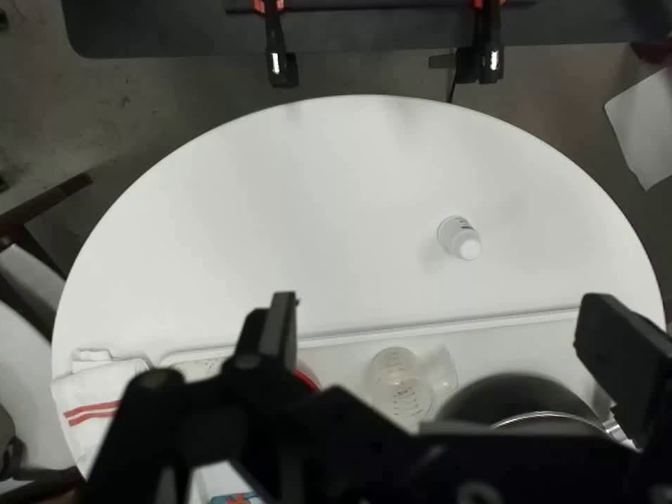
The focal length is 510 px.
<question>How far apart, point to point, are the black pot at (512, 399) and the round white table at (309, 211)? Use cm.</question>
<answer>37.9 centimeters</answer>
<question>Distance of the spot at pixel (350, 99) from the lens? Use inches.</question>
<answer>24.3 inches</answer>
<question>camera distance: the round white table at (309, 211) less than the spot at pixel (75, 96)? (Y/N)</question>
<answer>Y</answer>
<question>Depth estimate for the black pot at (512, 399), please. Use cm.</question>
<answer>70.5 centimeters</answer>
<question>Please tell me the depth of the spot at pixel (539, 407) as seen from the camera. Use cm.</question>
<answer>68.1 centimeters</answer>
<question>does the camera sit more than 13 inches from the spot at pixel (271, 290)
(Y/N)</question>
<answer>Y</answer>
